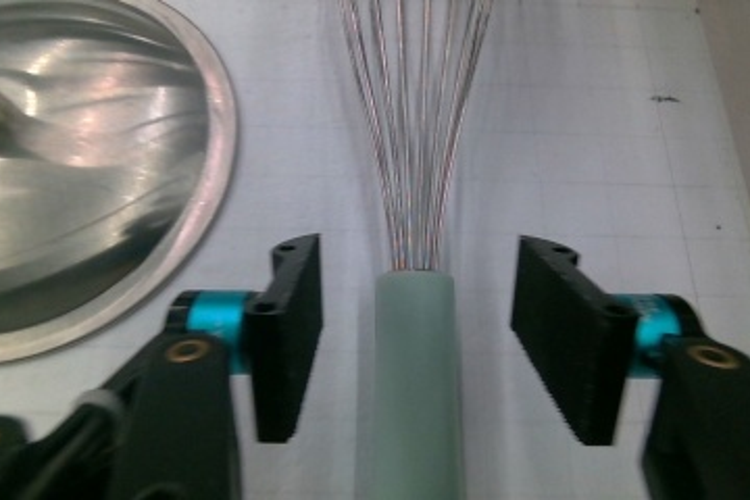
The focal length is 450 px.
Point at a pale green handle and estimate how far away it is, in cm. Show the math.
Pixel: (419, 457)
Edges: (376, 385), (459, 385)
Size in pixels = 459 − 376 = 83 px
Physical size ≈ 2.2 cm
Depth = focal length × physical size / size in pixels = 450 × 2.2 / 83 = 11.9 cm
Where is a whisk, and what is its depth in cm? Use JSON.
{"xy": [413, 38], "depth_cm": 17.8}
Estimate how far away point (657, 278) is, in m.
0.150
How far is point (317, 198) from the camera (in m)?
0.156
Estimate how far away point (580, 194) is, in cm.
15.8
